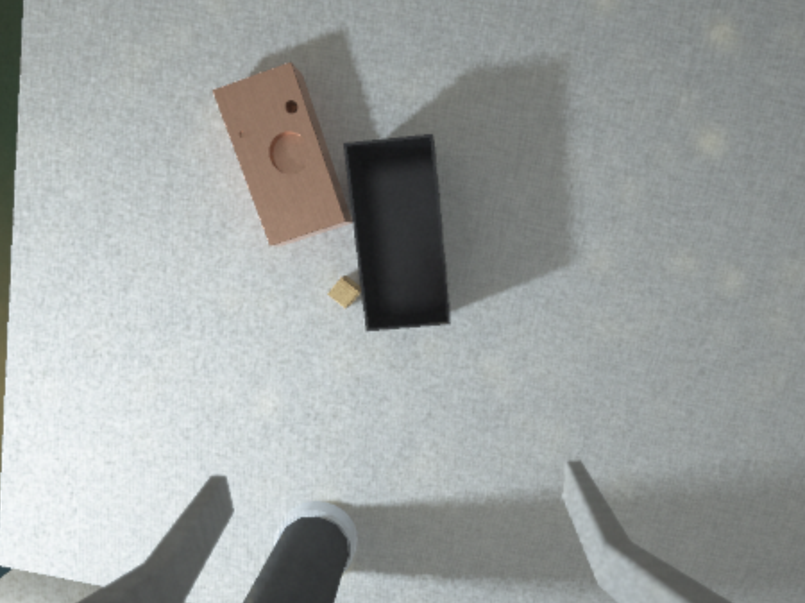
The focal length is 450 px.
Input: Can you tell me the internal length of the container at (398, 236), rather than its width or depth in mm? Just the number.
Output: 158
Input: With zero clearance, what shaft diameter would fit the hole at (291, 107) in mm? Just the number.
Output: 12
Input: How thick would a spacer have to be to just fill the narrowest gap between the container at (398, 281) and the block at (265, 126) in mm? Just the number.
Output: 14
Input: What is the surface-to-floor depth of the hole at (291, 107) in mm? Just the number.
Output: 23
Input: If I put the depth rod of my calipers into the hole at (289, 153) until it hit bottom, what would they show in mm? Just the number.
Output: 10
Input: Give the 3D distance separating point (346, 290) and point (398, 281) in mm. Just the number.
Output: 54
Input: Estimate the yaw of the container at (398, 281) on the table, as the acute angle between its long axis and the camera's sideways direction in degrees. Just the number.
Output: 84
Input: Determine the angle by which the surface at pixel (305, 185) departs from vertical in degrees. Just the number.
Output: 90
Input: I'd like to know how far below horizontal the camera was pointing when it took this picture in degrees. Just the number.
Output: 80
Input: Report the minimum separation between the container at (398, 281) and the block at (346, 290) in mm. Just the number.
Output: 12
